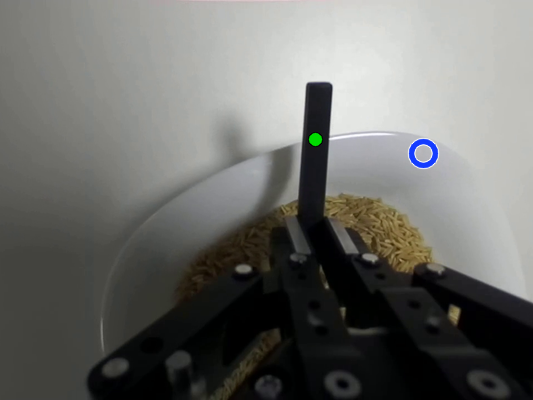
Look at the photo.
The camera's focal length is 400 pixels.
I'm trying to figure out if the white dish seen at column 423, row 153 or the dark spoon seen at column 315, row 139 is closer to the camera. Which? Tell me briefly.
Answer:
The dark spoon is the nearer one.
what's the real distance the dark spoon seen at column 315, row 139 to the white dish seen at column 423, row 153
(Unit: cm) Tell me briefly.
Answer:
Around 7.9 centimetres.
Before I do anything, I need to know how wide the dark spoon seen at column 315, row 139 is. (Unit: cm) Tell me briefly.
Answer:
About 1.0 centimetres, judging by the image.
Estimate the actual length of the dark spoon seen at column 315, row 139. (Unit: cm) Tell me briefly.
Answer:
Maybe 5.7 centimetres.
